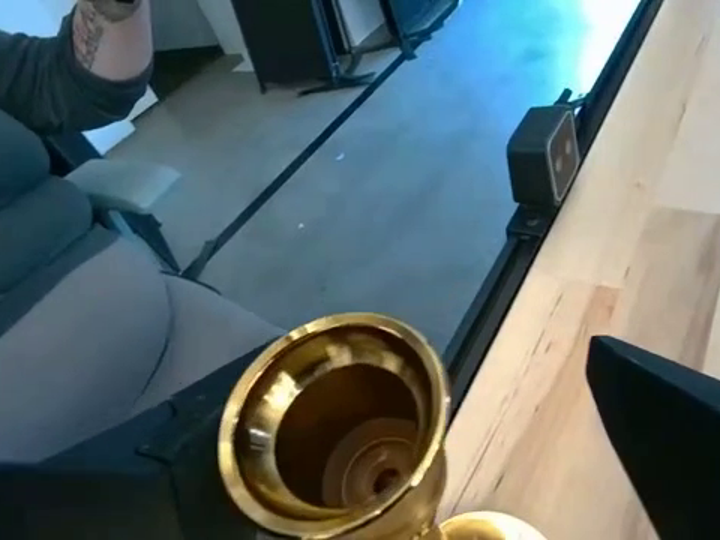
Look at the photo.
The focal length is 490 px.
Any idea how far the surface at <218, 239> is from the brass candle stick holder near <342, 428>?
Somewhere around 195.5 cm.

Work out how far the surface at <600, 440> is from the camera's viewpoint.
About 19.9 cm from the camera.

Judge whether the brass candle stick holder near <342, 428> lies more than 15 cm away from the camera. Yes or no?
no

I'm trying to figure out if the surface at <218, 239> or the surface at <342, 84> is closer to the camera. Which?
Looks like the surface at <218, 239>.

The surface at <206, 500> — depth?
The depth is 6.9 cm.

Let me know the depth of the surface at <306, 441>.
Maybe 8.1 cm.

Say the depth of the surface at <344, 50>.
Depth: 279.0 cm.

